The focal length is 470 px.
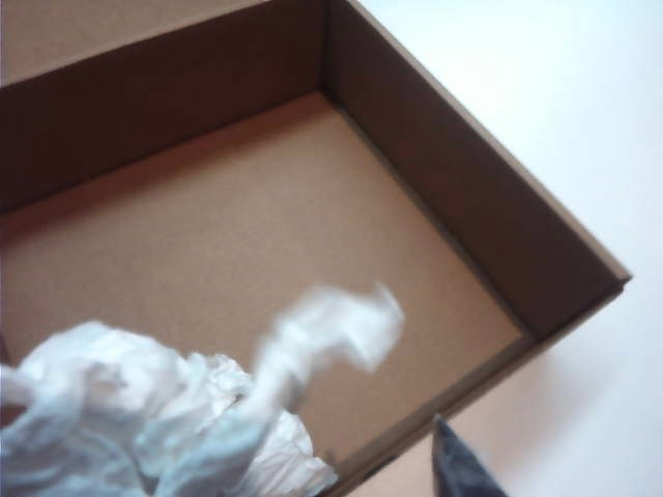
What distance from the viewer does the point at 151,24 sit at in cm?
20.1

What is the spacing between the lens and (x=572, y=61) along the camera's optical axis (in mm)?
302

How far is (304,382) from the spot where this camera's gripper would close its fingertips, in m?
0.096

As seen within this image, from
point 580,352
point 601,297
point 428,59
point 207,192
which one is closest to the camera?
point 601,297

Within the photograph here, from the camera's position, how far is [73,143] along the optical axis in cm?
21.2

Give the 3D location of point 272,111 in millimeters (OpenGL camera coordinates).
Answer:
(-37, 77, -261)

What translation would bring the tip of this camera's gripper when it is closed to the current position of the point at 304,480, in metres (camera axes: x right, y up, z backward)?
(-0.003, -0.037, -0.059)

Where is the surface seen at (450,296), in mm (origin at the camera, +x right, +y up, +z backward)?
(50, -21, -215)

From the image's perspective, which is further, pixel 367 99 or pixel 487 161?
pixel 367 99

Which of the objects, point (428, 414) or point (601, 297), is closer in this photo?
point (601, 297)

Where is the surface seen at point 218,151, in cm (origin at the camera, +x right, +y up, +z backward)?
(-6.4, 5.1, -24.5)

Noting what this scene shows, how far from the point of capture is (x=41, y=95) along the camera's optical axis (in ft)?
0.622

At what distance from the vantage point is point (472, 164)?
195mm

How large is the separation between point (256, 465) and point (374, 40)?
180 millimetres

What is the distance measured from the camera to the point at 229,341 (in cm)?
19.7

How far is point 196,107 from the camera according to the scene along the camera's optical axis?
0.766 feet

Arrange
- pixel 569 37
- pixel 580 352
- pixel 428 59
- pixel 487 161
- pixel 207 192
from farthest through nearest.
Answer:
pixel 569 37 → pixel 428 59 → pixel 207 192 → pixel 580 352 → pixel 487 161

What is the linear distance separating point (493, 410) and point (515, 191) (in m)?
0.090

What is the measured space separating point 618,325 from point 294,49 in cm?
20.6

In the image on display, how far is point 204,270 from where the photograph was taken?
212 millimetres

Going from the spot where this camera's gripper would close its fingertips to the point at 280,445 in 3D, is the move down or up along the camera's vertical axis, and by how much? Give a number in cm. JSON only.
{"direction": "down", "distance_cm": 2.6}

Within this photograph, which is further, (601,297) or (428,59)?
(428,59)

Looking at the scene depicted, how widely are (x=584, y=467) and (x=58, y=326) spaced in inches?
8.68

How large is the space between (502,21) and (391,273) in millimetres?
210

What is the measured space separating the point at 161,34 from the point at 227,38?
0.030m

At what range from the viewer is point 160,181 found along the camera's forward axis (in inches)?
9.20

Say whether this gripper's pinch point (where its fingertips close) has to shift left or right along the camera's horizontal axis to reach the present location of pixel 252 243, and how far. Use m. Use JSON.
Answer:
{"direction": "left", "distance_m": 0.032}
